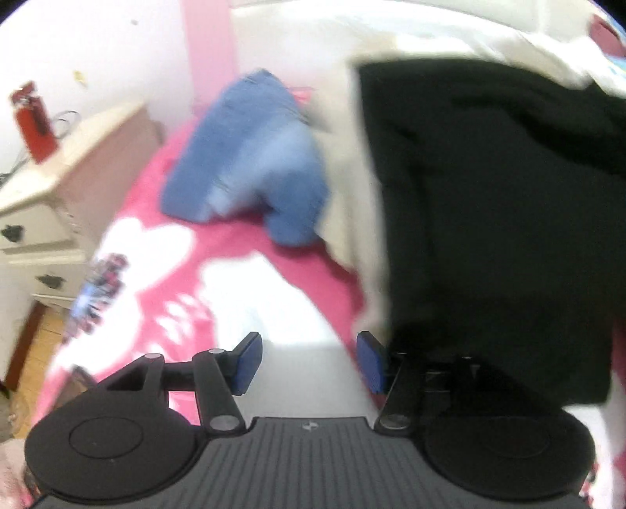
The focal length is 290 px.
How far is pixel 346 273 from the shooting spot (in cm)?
26.3

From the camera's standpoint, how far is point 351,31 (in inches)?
16.91

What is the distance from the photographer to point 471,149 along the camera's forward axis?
9.4 cm

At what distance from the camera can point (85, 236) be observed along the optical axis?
0.493m

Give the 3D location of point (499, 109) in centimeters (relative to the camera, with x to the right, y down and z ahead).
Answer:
(7.5, -6.4, 8.7)

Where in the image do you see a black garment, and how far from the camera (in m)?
(497,219), 0.095 m

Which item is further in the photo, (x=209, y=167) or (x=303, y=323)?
(x=209, y=167)

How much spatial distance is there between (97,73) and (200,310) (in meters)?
0.916

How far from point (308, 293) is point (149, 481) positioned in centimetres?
21.6

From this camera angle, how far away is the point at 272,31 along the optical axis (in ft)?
1.472

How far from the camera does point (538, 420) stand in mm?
48

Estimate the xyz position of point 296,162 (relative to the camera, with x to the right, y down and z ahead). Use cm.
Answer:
(-1.4, -9.0, 23.8)

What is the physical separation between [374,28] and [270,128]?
38.4cm

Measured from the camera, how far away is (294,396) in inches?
7.53

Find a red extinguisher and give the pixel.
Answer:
(33, 121)

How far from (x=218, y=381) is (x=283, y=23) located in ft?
2.079

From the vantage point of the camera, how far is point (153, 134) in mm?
692

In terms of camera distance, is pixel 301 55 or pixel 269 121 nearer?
pixel 269 121

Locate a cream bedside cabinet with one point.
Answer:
[58, 183]

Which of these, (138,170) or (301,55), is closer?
(301,55)
